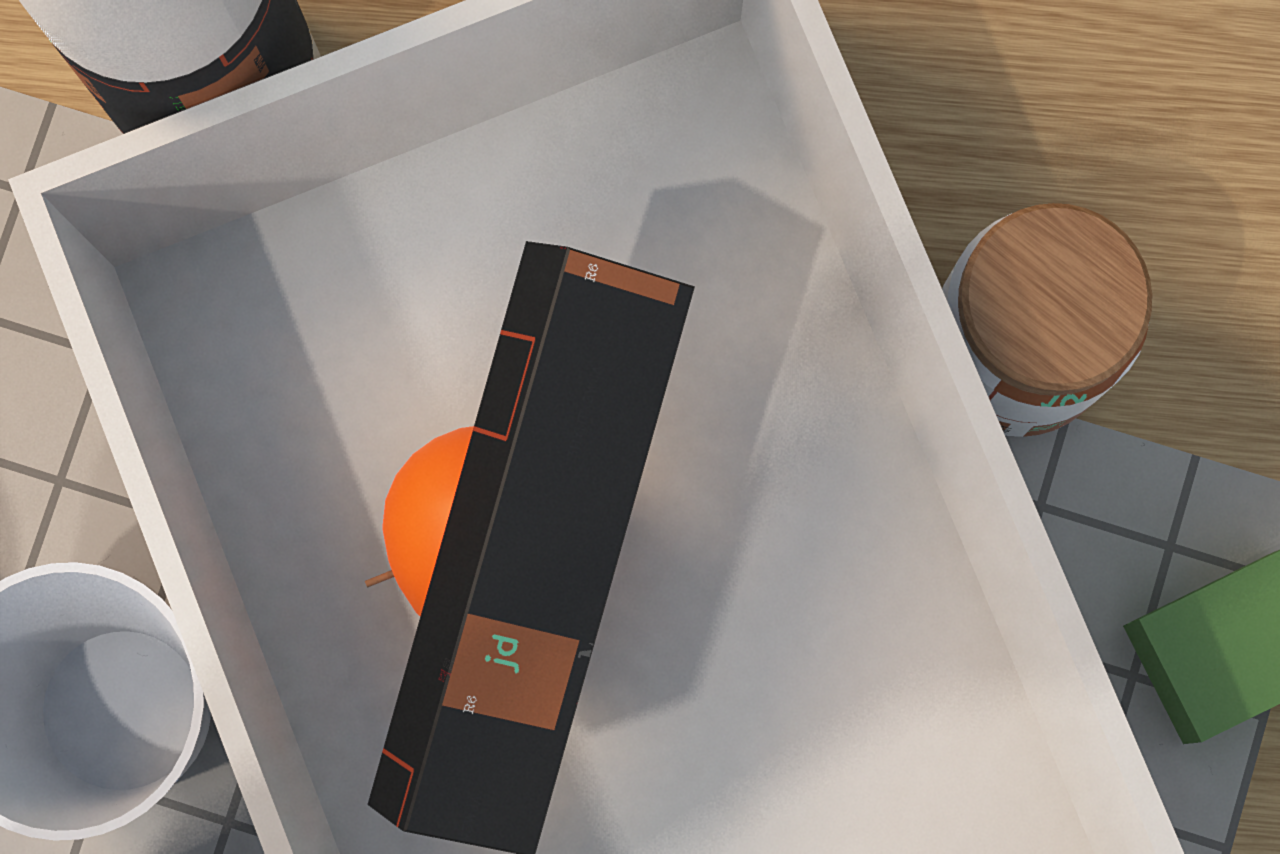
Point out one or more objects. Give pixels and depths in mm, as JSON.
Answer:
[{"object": "jar", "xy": [1050, 312], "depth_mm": 852}]

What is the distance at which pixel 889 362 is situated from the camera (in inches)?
36.88

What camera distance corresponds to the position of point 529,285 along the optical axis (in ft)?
2.75

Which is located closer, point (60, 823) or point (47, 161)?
point (60, 823)

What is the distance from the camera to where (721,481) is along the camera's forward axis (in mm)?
939

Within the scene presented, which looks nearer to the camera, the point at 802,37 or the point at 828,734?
the point at 802,37

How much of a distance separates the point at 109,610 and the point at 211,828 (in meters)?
0.09

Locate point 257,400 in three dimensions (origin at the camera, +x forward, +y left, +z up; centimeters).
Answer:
(94.4, 13.7, 0.9)

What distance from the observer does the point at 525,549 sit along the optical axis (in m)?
0.82

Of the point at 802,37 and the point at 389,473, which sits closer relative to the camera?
the point at 802,37

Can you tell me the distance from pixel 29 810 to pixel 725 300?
0.983 ft

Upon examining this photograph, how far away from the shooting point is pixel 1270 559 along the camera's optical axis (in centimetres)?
90.6

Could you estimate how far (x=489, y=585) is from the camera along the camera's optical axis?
2.695 feet

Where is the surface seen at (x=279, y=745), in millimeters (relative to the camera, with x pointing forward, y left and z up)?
(876, 120, -106)

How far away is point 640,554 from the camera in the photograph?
3.069ft

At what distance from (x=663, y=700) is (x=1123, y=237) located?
228 millimetres

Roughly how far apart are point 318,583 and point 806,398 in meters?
0.19

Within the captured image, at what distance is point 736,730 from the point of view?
36.49 inches
